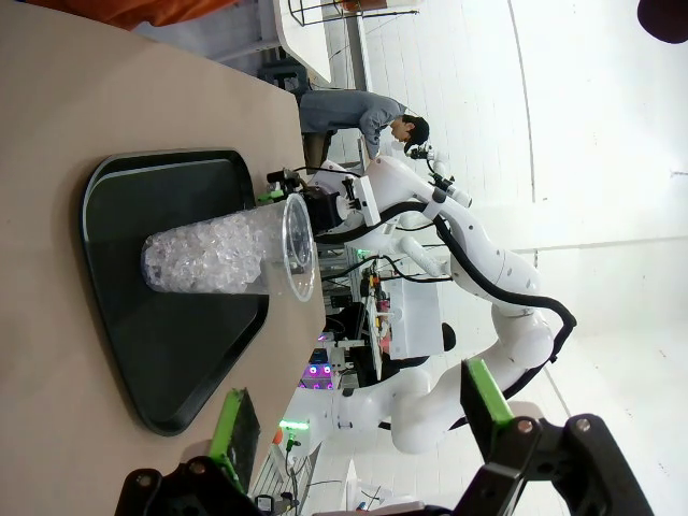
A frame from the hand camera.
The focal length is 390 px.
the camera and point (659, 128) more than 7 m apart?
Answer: No.
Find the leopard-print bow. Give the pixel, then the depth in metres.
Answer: Not in the image.
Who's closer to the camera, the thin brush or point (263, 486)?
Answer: Not in view.
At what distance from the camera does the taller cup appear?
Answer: 0.30 m.
